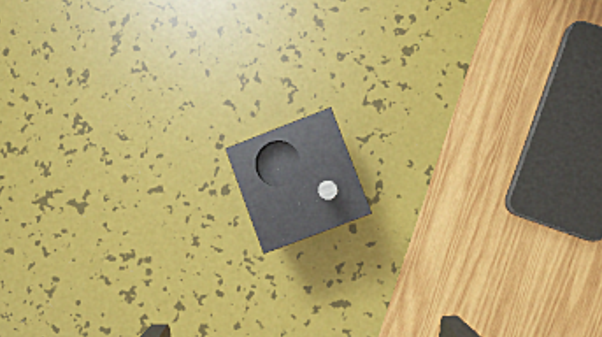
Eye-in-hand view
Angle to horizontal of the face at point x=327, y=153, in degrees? 0
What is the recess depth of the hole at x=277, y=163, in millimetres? 9
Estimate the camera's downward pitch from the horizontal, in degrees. 83
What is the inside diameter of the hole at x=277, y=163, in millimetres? 31
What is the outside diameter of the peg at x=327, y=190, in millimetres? 11
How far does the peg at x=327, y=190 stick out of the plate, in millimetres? 21
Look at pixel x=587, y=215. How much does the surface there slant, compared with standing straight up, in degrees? 90
